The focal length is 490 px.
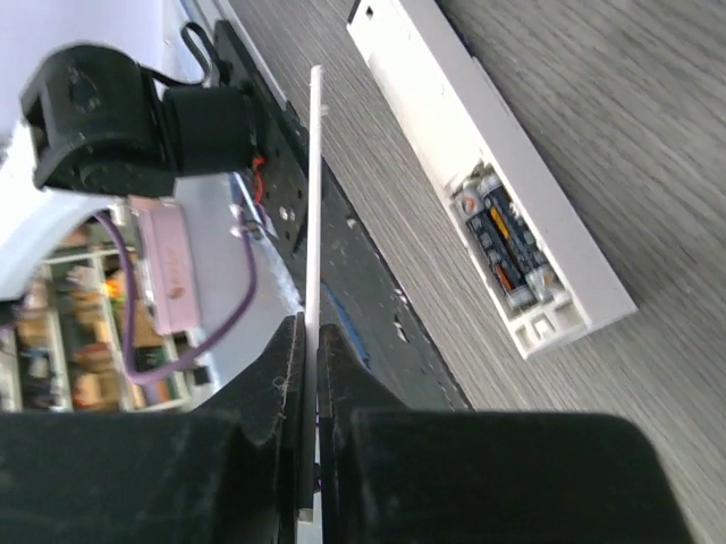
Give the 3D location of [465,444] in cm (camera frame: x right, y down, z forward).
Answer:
(0.7, 1.1, 3.3)

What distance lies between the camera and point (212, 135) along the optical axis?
12.64 inches

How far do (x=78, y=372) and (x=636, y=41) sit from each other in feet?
13.09

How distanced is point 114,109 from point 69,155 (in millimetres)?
37

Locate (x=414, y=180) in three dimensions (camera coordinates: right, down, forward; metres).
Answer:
(0.022, -0.041, 0.223)

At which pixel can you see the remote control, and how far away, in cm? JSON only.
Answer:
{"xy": [439, 102], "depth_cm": 16.8}

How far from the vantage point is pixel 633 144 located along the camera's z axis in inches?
5.49

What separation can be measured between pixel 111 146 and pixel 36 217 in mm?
100

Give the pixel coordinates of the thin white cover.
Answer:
[314,204]

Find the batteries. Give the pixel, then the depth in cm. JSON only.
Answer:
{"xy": [501, 243], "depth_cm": 15.9}

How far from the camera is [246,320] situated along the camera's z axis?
49.4 centimetres

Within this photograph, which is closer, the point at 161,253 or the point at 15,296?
the point at 15,296

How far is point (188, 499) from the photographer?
1.16 inches

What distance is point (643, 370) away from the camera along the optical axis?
149mm

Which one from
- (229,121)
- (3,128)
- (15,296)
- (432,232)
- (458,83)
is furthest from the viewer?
(3,128)

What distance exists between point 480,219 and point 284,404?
0.10 meters

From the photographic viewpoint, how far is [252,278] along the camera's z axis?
42.3cm

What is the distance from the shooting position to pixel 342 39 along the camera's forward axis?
252 mm

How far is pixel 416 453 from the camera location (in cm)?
3.2

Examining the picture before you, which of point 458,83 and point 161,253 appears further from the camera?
point 161,253
